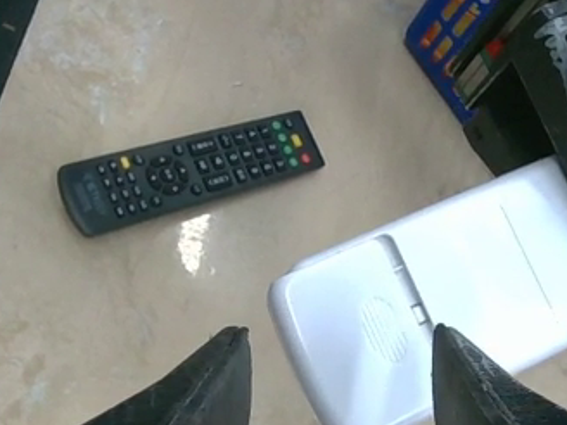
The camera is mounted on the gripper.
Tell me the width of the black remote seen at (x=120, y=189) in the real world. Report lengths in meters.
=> 0.045 meters.
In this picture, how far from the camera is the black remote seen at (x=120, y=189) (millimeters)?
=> 418 millimeters.
